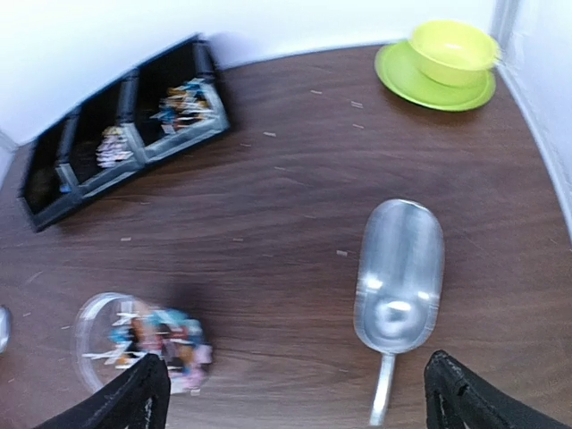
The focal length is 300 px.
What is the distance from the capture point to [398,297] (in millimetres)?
200

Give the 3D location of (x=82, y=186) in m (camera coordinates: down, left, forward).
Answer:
(-0.036, 0.286, 0.349)

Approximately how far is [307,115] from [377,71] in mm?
122

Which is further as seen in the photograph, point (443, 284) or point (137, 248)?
point (137, 248)

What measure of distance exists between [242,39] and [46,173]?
40.9cm

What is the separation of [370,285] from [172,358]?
17.4 cm

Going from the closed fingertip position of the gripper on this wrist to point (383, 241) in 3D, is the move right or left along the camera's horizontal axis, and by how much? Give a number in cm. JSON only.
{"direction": "right", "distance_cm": 6.5}

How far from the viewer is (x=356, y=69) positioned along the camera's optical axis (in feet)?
1.245

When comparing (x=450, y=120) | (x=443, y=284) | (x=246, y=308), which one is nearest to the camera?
(x=443, y=284)

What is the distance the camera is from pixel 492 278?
0.231m

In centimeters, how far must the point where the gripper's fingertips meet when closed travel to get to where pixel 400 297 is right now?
13.2

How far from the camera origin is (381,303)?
0.674 feet

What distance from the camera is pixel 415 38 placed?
1.022ft

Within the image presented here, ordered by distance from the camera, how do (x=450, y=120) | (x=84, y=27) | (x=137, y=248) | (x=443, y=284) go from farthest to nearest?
(x=84, y=27) → (x=137, y=248) → (x=450, y=120) → (x=443, y=284)

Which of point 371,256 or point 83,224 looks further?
point 83,224

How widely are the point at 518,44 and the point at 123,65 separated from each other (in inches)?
26.88

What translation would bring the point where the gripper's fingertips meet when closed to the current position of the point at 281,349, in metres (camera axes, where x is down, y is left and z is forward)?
(0.068, 0.010, 0.159)

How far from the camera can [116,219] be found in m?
0.364

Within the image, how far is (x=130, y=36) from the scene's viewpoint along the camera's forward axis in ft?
1.301

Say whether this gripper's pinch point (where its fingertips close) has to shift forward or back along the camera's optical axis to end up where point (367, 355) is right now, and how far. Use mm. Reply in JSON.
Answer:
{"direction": "forward", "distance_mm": 140}

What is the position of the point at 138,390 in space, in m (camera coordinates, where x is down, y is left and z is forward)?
(0.055, 0.046, 0.074)

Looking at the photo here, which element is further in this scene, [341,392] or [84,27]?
[84,27]

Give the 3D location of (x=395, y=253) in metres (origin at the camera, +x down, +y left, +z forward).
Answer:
(0.029, -0.074, 0.203)

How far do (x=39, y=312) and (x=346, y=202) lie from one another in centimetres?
46.7

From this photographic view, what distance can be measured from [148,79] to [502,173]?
494 mm

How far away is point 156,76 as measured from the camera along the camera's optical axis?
407mm

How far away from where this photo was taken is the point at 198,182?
0.354 m
